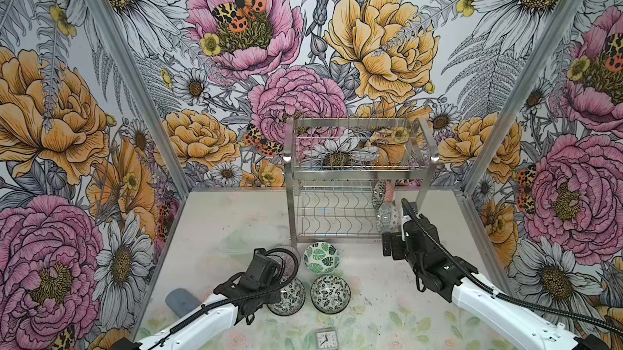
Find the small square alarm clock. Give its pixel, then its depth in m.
(326, 338), 0.832 m
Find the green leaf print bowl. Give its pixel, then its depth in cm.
(319, 258), 100.6 cm
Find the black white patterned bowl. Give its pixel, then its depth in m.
(330, 294), 0.905 m
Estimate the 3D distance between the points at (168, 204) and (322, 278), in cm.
67.1
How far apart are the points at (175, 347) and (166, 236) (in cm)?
74.5
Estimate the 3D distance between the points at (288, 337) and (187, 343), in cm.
42.0
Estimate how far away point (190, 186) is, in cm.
124.7
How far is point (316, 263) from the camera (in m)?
0.996
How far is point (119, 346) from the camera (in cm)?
43.3
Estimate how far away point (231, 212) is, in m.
1.155
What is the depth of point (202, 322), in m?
0.521
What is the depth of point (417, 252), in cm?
63.3
